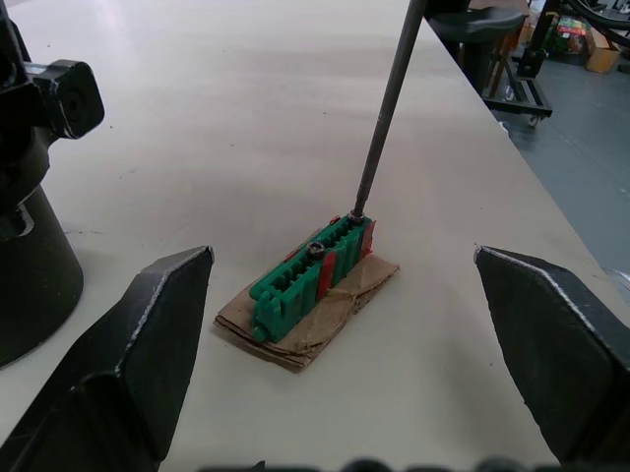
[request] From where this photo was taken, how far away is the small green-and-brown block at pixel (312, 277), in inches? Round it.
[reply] 4 inches
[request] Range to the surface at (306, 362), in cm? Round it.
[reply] 10 centimeters
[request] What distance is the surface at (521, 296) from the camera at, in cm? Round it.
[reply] 8 centimeters
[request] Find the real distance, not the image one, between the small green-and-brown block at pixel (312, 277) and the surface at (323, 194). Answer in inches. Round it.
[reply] 2 inches
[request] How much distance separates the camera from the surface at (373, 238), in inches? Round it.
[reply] 5 inches
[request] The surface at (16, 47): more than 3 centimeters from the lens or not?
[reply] yep
